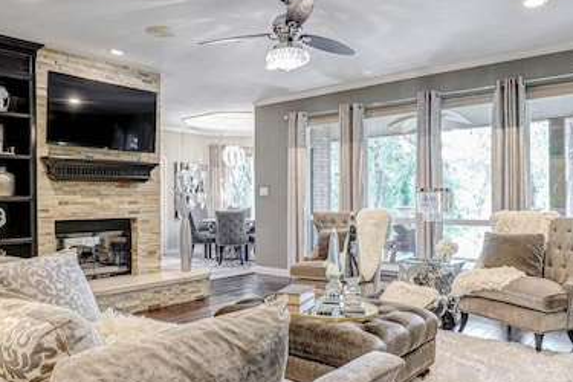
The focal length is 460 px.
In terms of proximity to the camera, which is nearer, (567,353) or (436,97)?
(567,353)

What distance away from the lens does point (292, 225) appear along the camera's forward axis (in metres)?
6.61

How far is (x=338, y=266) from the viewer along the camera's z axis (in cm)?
287

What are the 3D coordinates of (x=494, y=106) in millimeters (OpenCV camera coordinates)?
(2219, -901, 4965)

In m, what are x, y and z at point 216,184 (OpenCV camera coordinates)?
(-1.53, -0.14, 10.18)

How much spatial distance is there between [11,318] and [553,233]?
3902mm

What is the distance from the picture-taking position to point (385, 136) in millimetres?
6200

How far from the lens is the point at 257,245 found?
23.6 feet

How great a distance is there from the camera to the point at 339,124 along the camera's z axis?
6.22 meters

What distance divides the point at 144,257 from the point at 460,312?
11.5 feet

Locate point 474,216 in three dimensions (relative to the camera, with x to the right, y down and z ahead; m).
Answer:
(2.19, 0.30, 5.38)

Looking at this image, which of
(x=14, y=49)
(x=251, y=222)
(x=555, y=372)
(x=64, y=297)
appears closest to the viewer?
(x=64, y=297)

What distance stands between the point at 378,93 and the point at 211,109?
304cm

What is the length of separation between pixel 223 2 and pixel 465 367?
3.10 metres

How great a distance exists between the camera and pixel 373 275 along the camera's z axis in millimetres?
4485

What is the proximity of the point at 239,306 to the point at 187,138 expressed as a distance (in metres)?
7.74

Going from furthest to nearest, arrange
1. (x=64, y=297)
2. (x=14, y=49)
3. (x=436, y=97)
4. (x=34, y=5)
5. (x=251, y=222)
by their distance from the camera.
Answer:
(x=251, y=222) → (x=436, y=97) → (x=14, y=49) → (x=34, y=5) → (x=64, y=297)

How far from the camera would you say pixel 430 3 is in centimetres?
362

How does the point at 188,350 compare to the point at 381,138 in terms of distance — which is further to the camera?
the point at 381,138

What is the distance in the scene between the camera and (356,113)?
240 inches

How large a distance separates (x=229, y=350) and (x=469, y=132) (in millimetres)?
5153

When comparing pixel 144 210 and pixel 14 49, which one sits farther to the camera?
pixel 144 210

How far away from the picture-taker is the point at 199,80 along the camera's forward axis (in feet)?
19.4
